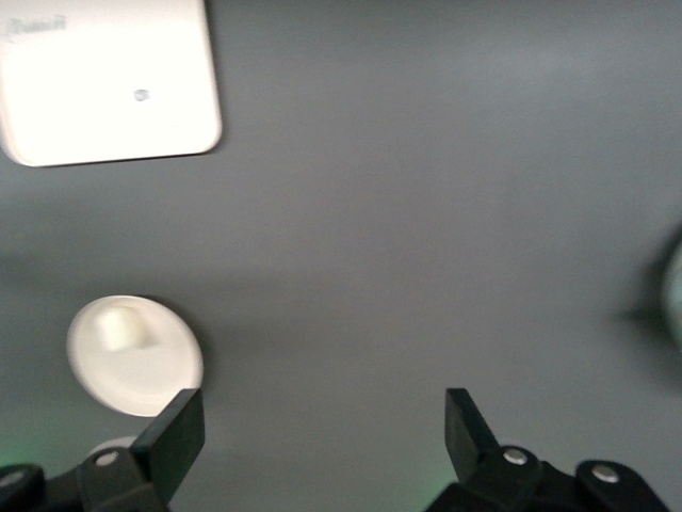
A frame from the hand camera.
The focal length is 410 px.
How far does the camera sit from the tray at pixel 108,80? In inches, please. That's 20.9 inches.
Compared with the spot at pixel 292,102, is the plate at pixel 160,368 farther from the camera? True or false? True
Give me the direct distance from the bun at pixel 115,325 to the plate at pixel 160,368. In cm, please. Best guess: 9.7 centimeters.
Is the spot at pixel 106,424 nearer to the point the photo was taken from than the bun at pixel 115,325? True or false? False
